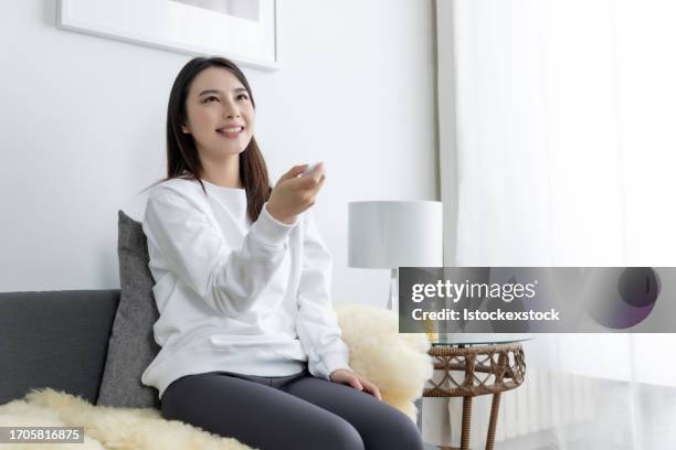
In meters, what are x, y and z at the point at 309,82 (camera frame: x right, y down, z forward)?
(-0.10, -0.49, 2.34)

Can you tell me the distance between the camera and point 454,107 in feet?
8.91

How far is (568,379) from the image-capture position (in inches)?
92.6

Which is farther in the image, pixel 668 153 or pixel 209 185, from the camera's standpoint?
pixel 668 153

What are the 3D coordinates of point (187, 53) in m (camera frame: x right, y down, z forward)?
(-0.44, -0.50, 1.98)

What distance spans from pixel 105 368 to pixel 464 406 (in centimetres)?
108

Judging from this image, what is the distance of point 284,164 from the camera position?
225 centimetres

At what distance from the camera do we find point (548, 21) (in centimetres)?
240

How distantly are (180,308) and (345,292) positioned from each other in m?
1.11

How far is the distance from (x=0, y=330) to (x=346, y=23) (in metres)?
1.61

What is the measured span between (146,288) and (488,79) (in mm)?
1629

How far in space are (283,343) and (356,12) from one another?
60.1 inches

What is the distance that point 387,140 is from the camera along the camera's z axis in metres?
2.61

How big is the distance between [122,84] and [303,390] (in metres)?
1.02

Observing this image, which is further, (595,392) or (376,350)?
(595,392)

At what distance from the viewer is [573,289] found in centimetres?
232

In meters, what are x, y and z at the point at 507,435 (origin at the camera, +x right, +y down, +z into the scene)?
(0.62, 0.77, 2.51)

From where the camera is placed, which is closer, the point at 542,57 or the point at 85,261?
the point at 85,261

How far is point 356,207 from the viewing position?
2160 millimetres

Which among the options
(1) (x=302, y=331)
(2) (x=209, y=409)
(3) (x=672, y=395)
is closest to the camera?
(2) (x=209, y=409)

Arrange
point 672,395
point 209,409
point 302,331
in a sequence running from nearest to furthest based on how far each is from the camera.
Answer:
1. point 209,409
2. point 302,331
3. point 672,395

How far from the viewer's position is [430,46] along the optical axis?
111 inches

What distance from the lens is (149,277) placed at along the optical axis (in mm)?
1529
